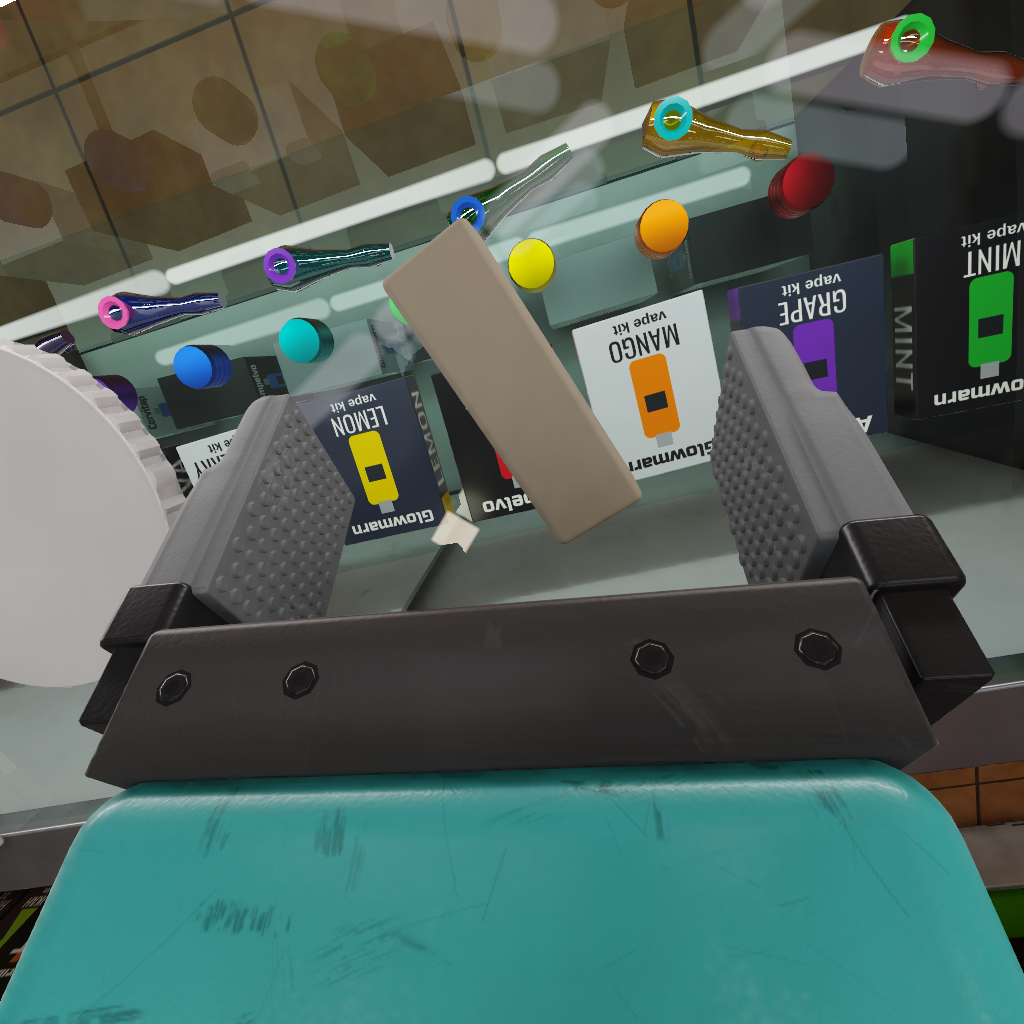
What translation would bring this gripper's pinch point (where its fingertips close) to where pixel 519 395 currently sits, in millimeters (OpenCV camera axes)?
(3, -23, 68)

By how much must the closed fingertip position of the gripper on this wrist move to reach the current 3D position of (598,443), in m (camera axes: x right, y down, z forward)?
(0.032, -0.005, 0.071)

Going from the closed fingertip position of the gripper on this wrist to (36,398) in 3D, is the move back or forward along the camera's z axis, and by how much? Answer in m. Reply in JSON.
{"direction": "forward", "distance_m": 0.107}

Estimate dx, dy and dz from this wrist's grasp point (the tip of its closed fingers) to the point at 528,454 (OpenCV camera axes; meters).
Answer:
(0.006, -0.002, 0.074)

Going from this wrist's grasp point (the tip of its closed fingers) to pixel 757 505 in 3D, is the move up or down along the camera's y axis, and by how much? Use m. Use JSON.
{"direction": "down", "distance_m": 0.019}

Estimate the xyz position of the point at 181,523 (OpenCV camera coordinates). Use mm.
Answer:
(-61, 2, 100)

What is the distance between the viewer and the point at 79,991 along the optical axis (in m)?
0.05

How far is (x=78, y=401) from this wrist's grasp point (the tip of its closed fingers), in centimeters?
21.8

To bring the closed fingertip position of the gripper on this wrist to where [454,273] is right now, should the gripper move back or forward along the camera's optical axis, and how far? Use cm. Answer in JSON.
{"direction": "forward", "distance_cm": 5.8}

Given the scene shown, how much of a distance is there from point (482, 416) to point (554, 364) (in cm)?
3.2

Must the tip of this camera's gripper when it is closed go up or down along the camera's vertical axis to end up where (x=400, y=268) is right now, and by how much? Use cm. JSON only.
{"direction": "up", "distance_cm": 6.5}

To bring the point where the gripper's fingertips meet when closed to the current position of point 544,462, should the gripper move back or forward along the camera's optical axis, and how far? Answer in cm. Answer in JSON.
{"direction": "forward", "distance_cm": 7.5}

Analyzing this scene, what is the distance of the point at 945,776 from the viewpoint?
4.432 feet

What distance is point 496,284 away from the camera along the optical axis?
0.19 meters

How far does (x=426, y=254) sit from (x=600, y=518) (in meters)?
0.11

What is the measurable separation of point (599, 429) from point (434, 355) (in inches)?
2.62

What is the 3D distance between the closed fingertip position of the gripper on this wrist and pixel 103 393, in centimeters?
21.8

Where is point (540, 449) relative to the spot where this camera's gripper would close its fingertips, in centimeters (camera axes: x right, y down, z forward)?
(1.1, -0.3, 7.3)

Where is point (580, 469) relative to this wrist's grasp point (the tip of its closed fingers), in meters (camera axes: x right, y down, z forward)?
(0.026, 0.004, 0.074)

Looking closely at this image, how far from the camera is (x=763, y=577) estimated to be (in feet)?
0.34
